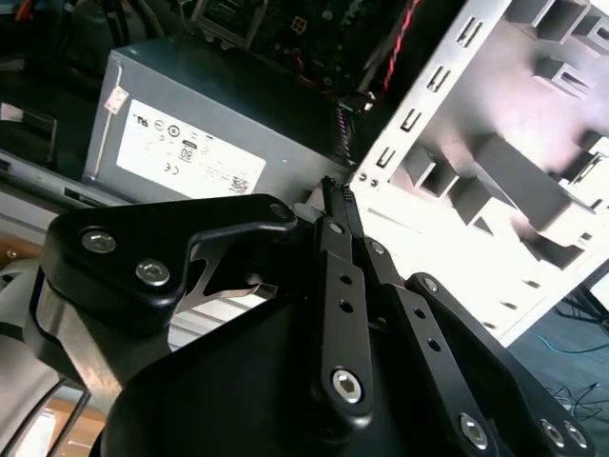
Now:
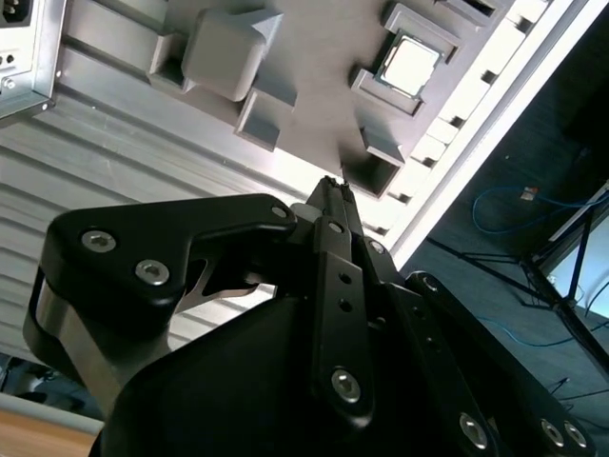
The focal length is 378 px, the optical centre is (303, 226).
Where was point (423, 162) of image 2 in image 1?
[583, 236]
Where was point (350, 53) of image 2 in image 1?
[551, 165]
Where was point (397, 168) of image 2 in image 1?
[582, 250]
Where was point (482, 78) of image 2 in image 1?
out of view
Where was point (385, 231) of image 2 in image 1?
[539, 286]
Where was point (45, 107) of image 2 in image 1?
hidden
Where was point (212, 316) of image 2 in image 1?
hidden
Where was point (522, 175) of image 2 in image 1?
hidden
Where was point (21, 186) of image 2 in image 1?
hidden
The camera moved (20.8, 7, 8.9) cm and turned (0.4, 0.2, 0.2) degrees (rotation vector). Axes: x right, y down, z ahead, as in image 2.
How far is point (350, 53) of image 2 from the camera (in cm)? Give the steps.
Match in image 1: (551, 165)
Lens distortion: small
Without the rotation = (551, 165) rotated by (-0.4, -0.2, -0.2) degrees = (549, 167)
Disparity in x = 549 - 350 = 199 px
Pixels from centre = 549 - 303 = 246 px
Depth = (focal length * move right - pixels from centre * move ahead) / disparity = (378 * 20.8 - 246 * 8.9) / 199 = (7862.4 - 2189.4) / 199 = 5673 / 199 = 28.5 cm
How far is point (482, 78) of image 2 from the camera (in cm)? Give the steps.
Match in image 1: out of view, so can't triangulate
Depth by eye: about 29.2 cm
